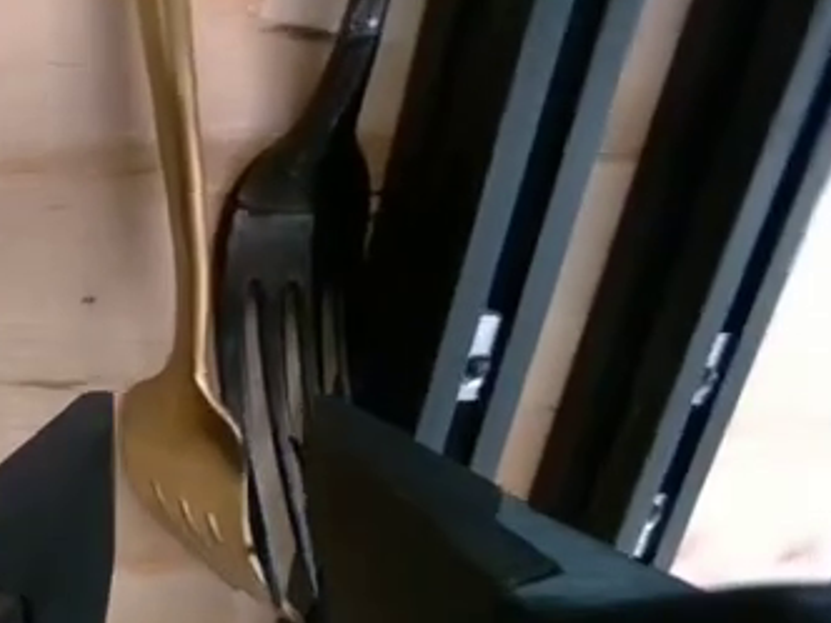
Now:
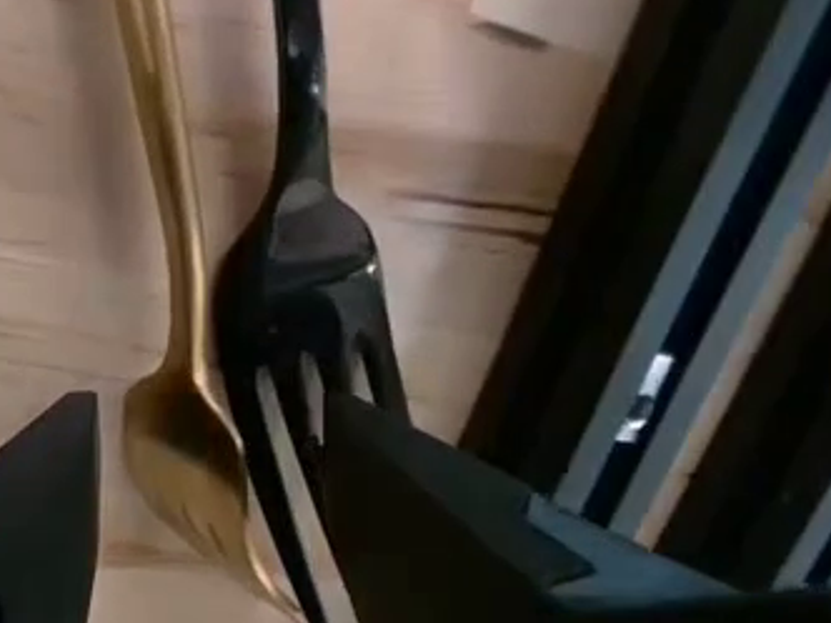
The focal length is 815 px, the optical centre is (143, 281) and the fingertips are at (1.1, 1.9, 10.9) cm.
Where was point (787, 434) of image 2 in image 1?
[628, 360]
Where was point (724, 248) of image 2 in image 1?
[528, 210]
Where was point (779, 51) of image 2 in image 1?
[544, 19]
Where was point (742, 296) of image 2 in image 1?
[553, 249]
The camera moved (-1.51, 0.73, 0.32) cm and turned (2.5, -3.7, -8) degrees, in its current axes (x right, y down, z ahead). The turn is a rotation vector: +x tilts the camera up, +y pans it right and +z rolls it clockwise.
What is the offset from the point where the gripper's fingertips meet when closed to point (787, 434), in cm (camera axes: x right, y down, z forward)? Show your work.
Same point in image 1: (628, 360)
Lens distortion: small
Corrected for the turn = (628, 360) rotated by (-2.5, 3.7, 8) degrees = (687, 474)
Parallax in x = 687 - 787 = -100 px
Pixels from centre = 687 - 143 = 544 px
Depth = (focal length · move right - pixels from centre · move ahead) / parallax = (815 · (-1.51) - 544 · 0.32) / (-100) = (-1230.65 - 174.08) / (-100) = -1404.73 / (-100) = 14.0 cm
Right of the camera ≈ 11.2 cm
Down from the camera ≈ 2.7 cm
Offset = (right, down, depth) - fingertips = (11.2, 2.7, 14.0) - (1.1, 1.9, 10.9) = (10.1, 0.8, 3.1) cm
Would the fingertips close on that exact spot? no
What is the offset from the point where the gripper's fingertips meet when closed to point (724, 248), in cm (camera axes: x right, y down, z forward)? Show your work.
Same point in image 1: (528, 210)
Lens distortion: small
Corrected for the turn = (528, 210) rotated by (-2.5, 3.7, 8) degrees = (598, 304)
Parallax in x = 598 - 724 = -126 px
Pixels from centre = 598 - 143 = 455 px
Depth = (focal length · move right - pixels from centre · move ahead) / parallax = (815 · (-1.51) - 455 · 0.32) / (-126) = (-1230.65 - 145.6) / (-126) = -1376.25 / (-126) = 10.9 cm
Right of the camera = (x - centre x) · depth / focal length = (724 - 143) · 10.9 / 815 = 7.8 cm
Down from the camera = (y - centre y) · depth / focal length = (248 - 281) · 10.9 / 815 = -0.4 cm
Offset = (right, down, depth) - fingertips = (7.8, -0.4, 10.9) - (1.1, 1.9, 10.9) = (6.7, -2.3, 0.0) cm
Would the fingertips close on that exact spot? no
